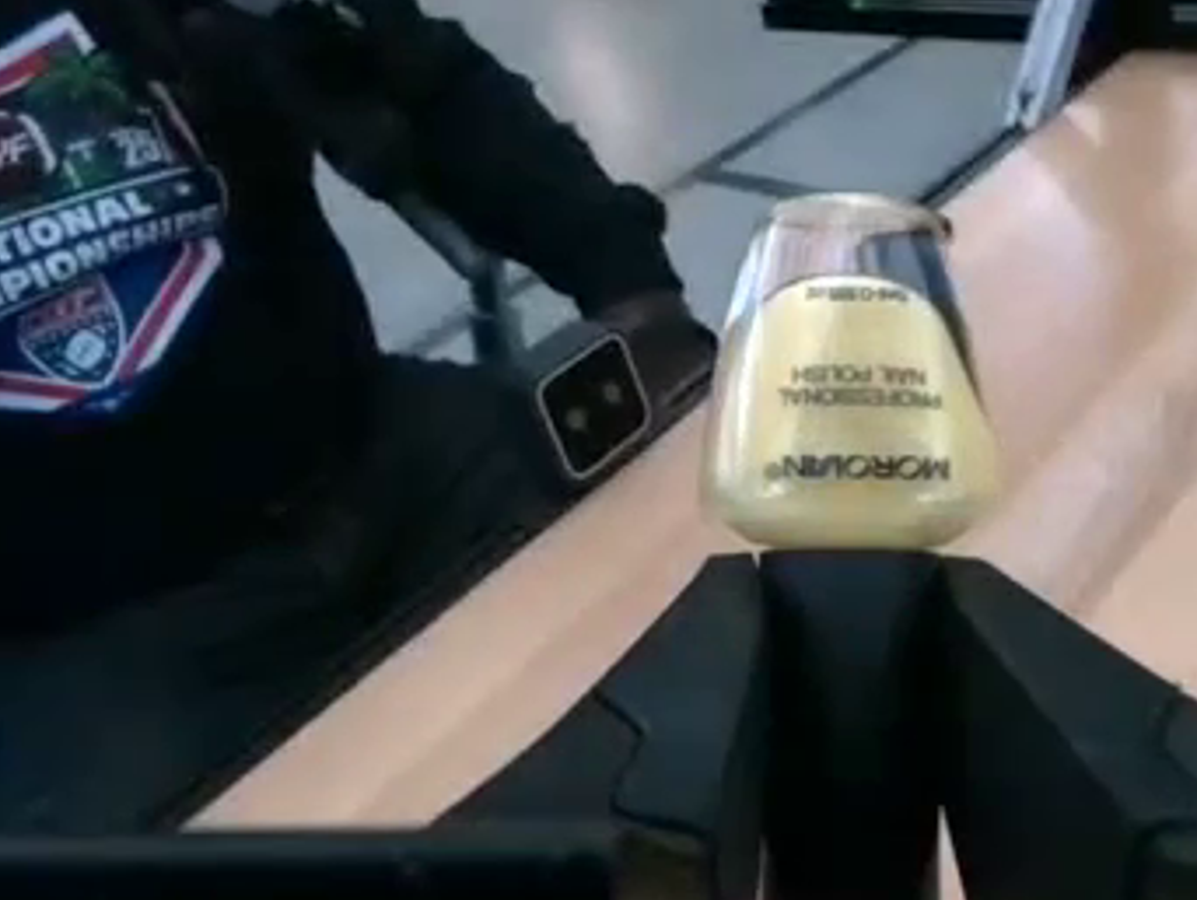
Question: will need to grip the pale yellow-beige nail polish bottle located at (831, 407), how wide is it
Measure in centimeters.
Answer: 2.3 centimeters

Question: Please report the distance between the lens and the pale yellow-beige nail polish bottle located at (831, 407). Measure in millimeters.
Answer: 98 millimeters

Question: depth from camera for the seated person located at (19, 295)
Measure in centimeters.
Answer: 46.9 centimeters

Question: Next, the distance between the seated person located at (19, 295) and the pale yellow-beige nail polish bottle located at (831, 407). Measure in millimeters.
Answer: 482 millimeters

